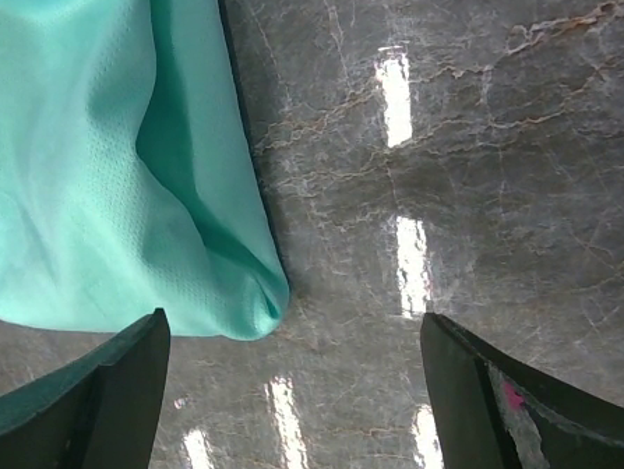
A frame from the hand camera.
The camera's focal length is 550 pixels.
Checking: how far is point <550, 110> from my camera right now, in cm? 13.9 cm
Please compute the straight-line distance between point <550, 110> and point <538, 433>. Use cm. 9.0 cm
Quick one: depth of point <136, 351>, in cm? 11.8 cm
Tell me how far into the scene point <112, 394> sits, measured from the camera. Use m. 0.102 m
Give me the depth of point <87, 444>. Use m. 0.090 m
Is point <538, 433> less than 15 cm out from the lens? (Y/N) Y
